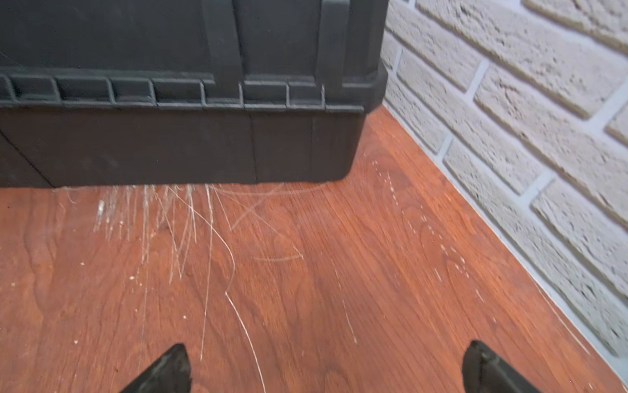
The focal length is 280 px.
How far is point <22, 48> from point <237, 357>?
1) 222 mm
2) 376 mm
1)
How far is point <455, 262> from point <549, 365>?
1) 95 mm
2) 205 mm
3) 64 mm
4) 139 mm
1)
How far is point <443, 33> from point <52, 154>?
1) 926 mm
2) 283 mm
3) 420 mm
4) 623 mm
3)
